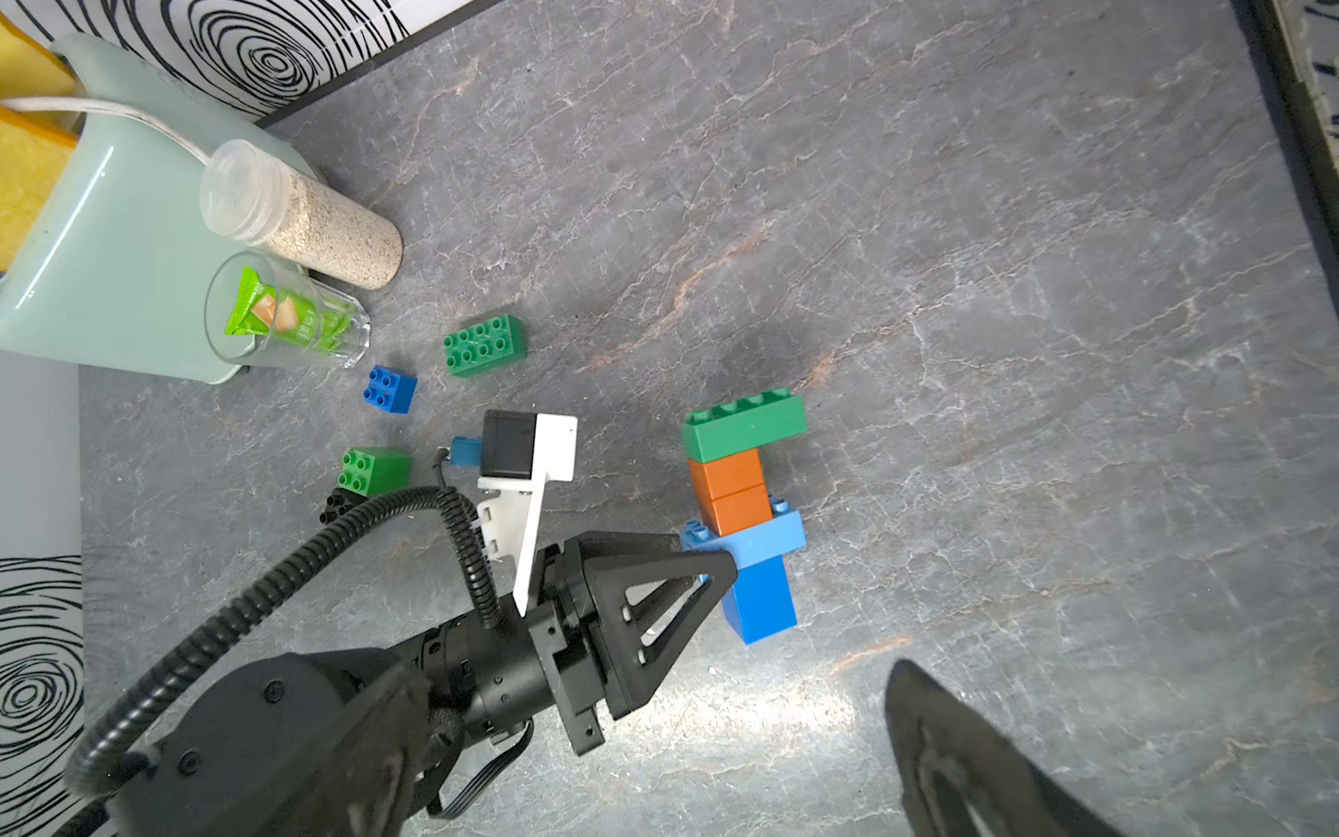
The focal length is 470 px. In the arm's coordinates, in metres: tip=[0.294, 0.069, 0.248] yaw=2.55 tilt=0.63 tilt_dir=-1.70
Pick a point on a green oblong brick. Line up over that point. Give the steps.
Green oblong brick: at (745, 432)
Spot straight below the gripper: (768, 530)
Gap right in the picture ≈ -0.004 m
Gap up in the picture ≈ 0.059 m
Picture right, in the arm's axes = (cos(yaw), sin(yaw)) = (cos(2.55), sin(2.55)) = (-0.830, 0.558)
Picture up, in the arm's axes = (-sin(yaw), cos(yaw)) = (-0.558, -0.830)
Move = gap right × picture right + gap up × picture up = -0.004 × (-0.830, 0.558) + 0.059 × (-0.558, -0.830) = (-0.030, -0.051) m
Target = tip + move = (0.294, 0.069) + (-0.030, -0.051) = (0.264, 0.018) m
Length of the move = √((-0.030)² + (-0.051)²) = 0.059 m
Already lined up (within 0.02 m)? 0.059 ≥ 0.02, so no
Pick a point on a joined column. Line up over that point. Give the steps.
Joined column: at (745, 508)
Spot straight below the gripper: (768, 530)
Gap right in the picture ≈ -0.005 m
Gap up in the picture ≈ 0.021 m
Picture right, in the arm's axes = (cos(yaw), sin(yaw)) = (cos(2.55), sin(2.55)) = (-0.830, 0.558)
Picture up, in the arm's axes = (-sin(yaw), cos(yaw)) = (-0.558, -0.830)
Move = gap right × picture right + gap up × picture up = -0.005 × (-0.830, 0.558) + 0.021 × (-0.558, -0.830) = (-0.008, -0.020) m
Target = tip + move = (0.294, 0.069) + (-0.008, -0.020) = (0.286, 0.049) m
Length of the move = √((-0.008)² + (-0.020)²) = 0.022 m
Already lined up (within 0.02 m)? 0.022 ≥ 0.02, so no
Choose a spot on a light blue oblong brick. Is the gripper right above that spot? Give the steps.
Light blue oblong brick: at (773, 540)
Spot straight below the gripper: (768, 530)
Gap right in the picture ≈ 0.009 m
Gap up in the picture ≈ 0.003 m
Picture right, in the arm's axes = (cos(yaw), sin(yaw)) = (cos(2.55), sin(2.55)) = (-0.830, 0.558)
Picture up, in the arm's axes = (-sin(yaw), cos(yaw)) = (-0.558, -0.830)
Move = gap right × picture right + gap up × picture up = 0.009 × (-0.830, 0.558) + 0.003 × (-0.558, -0.830) = (-0.009, 0.003) m
Target = tip + move = (0.294, 0.069) + (-0.009, 0.003) = (0.285, 0.072) m
Length of the move = √((-0.009)² + 0.003²) = 0.009 m
Lined up (within 0.02 m)? 0.009 < 0.02, so yes
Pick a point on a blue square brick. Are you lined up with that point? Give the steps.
Blue square brick: at (764, 600)
Spot straight below the gripper: (768, 530)
Gap right in the picture ≈ 0.002 m
Gap up in the picture ≈ -0.029 m
Picture right, in the arm's axes = (cos(yaw), sin(yaw)) = (cos(2.55), sin(2.55)) = (-0.830, 0.558)
Picture up, in the arm's axes = (-sin(yaw), cos(yaw)) = (-0.558, -0.830)
Move = gap right × picture right + gap up × picture up = 0.002 × (-0.830, 0.558) + (-0.029) × (-0.558, -0.830) = (0.015, 0.025) m
Target = tip + move = (0.294, 0.069) + (0.015, 0.025) = (0.309, 0.094) m
Length of the move = √(0.015² + 0.025²) = 0.029 m
Lined up (within 0.02 m)? 0.029 ≥ 0.02, so no
